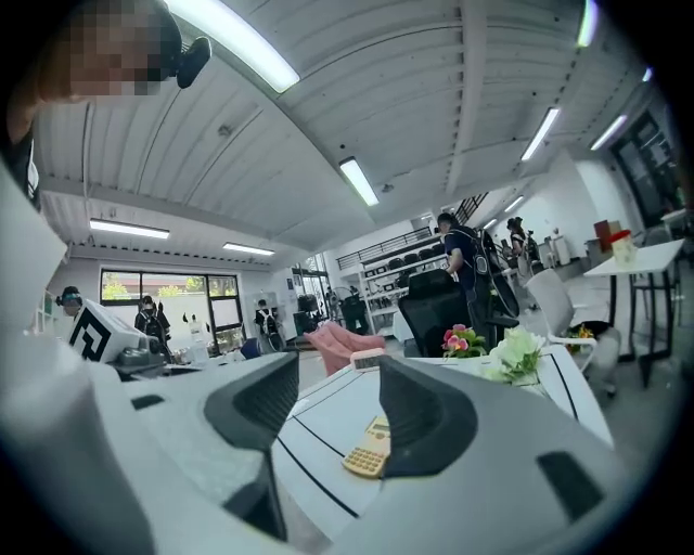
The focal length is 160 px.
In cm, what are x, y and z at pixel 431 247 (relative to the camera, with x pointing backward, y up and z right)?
(-313.2, 61.8, 190.9)

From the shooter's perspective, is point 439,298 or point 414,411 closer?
point 414,411

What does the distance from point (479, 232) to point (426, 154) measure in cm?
163.7

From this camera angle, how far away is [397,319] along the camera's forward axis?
8.319 feet

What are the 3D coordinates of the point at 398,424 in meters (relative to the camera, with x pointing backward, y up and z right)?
(-0.077, -0.090, 0.036)

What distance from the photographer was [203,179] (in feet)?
4.955

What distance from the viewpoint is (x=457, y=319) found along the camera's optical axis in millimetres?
986

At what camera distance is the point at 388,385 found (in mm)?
92

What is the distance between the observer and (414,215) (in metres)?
3.493

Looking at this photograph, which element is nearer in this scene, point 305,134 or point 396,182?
point 305,134

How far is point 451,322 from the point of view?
99.4cm

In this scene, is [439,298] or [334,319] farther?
[334,319]

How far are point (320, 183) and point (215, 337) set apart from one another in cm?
428.1

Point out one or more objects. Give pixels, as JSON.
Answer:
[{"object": "calculator", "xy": [369, 449]}]

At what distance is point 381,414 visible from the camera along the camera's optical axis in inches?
13.07

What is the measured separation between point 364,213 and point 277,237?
6.492 ft

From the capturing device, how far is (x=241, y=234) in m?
2.804

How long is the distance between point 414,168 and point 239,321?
17.748ft
